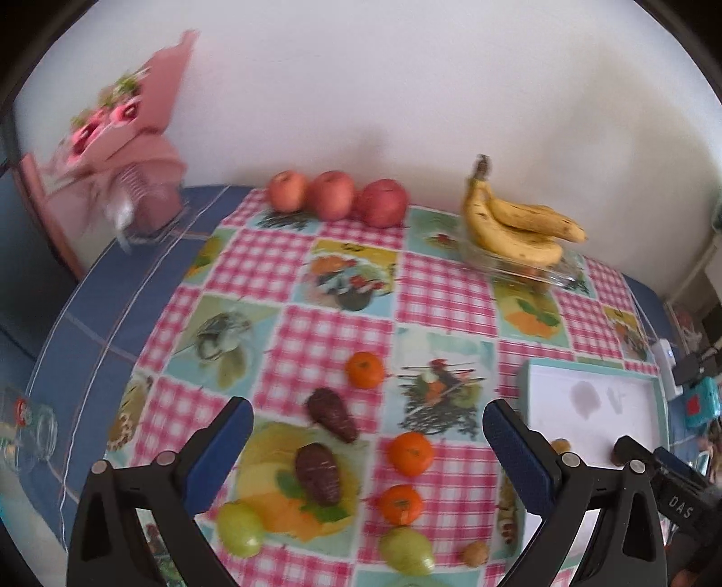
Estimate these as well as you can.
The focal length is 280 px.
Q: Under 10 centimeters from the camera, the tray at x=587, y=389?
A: no
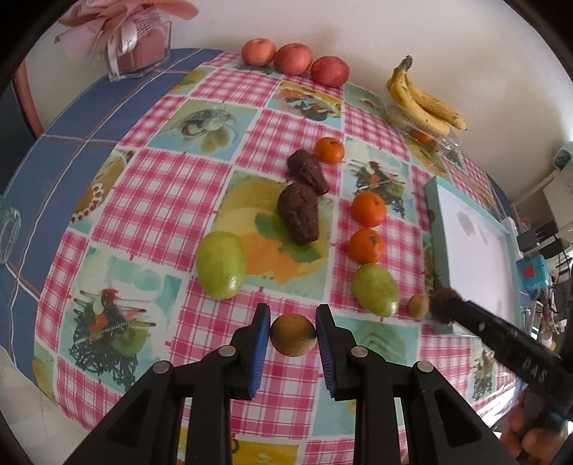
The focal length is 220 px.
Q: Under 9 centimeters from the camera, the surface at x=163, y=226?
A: no
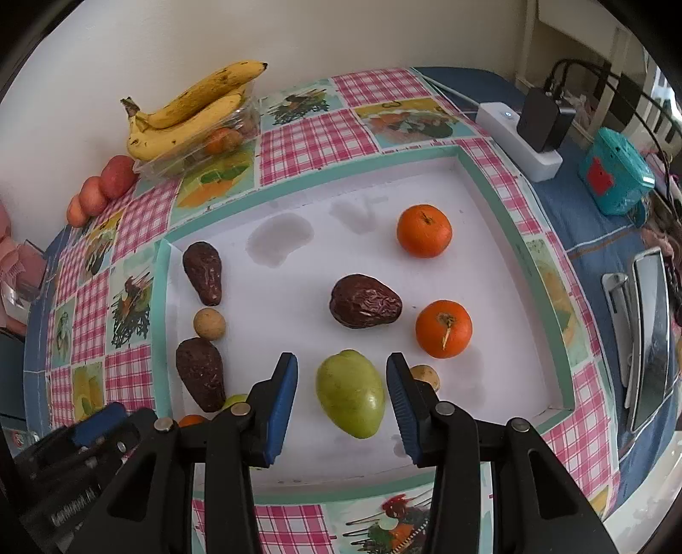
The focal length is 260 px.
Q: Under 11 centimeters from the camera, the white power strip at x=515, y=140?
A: no
